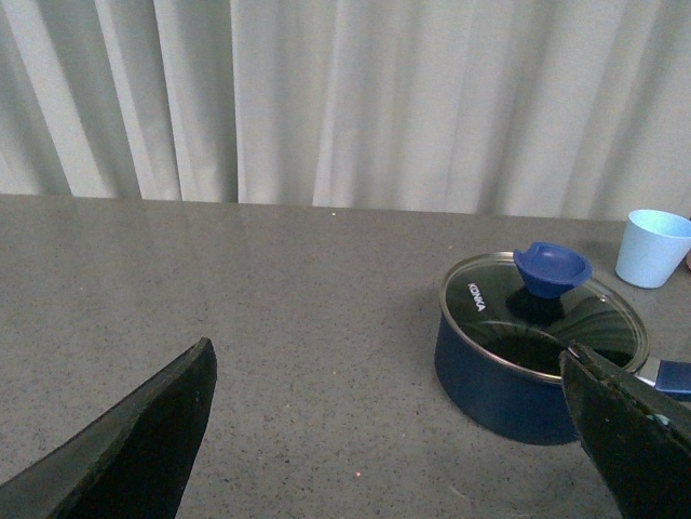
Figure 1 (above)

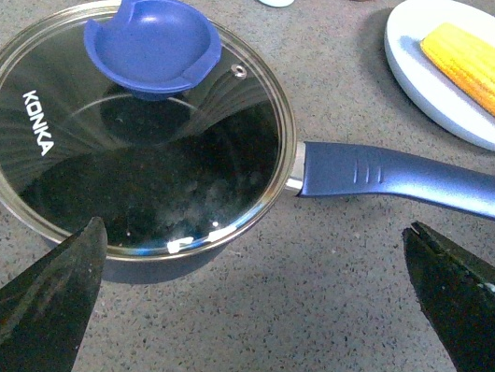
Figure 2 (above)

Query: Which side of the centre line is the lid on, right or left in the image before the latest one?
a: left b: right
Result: b
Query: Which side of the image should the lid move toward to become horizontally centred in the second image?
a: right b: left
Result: a
